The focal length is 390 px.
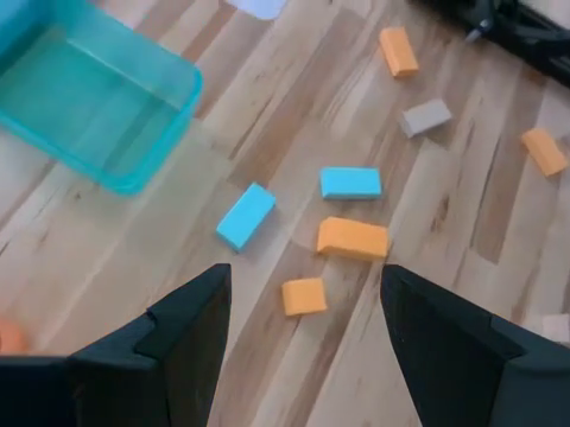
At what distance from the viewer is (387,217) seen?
41.3 centimetres

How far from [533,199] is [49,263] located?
526mm

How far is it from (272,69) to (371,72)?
4.82 inches

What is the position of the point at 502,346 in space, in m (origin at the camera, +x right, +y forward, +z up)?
(0.036, 0.064, -0.022)

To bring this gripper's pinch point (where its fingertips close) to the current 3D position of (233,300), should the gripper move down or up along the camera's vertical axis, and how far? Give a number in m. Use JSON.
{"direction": "down", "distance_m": 0.059}

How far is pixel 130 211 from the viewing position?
1.148ft

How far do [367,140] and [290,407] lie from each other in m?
0.286

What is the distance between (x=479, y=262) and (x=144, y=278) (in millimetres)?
348

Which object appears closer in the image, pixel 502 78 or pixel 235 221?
pixel 235 221

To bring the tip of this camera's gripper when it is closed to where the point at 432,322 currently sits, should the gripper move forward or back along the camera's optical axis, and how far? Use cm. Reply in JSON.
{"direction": "back", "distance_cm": 2.9}

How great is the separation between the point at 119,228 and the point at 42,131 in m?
0.117

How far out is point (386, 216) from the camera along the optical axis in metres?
0.413

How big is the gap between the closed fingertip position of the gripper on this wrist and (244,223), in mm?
252

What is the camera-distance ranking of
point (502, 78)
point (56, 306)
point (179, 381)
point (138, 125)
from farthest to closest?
1. point (502, 78)
2. point (138, 125)
3. point (56, 306)
4. point (179, 381)

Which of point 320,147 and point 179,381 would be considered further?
point 320,147

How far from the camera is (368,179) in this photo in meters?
0.404

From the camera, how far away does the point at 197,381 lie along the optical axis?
2.86 inches

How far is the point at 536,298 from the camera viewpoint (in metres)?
0.426

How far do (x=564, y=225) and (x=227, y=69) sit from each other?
1.441 ft

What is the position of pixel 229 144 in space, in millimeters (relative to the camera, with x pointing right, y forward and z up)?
(-57, 394, 71)

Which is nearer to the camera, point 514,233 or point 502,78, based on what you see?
point 514,233

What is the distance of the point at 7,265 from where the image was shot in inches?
12.32

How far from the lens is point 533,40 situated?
1.686 feet

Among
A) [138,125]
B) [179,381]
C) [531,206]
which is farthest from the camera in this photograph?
[531,206]

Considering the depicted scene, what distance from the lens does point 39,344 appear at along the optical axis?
30.2cm

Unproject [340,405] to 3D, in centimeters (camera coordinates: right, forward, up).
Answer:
(5.0, 34.5, -17.3)

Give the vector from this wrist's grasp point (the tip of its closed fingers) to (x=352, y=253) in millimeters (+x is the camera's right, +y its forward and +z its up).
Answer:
(56, 259, -18)
